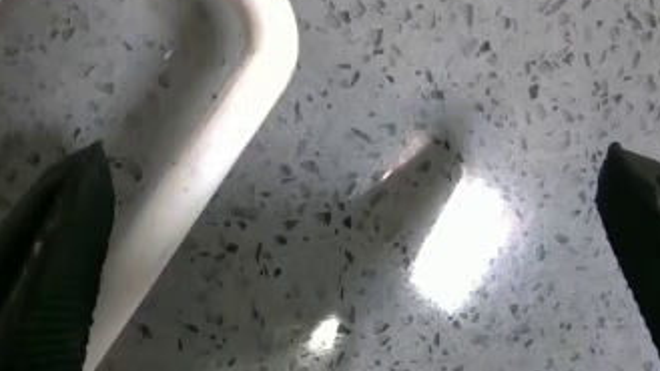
the white loop handle located at (179, 23) observed depth: 141 millimeters.
line length the white loop handle located at (179, 23) to pixel (536, 207): 98 millimeters.
pixel (418, 33) z-depth: 154 millimeters.
camera depth of pixel (398, 315): 162 millimeters.
measured depth of pixel (275, 215): 152 millimeters.
camera range to pixel (265, 7): 109 millimeters.
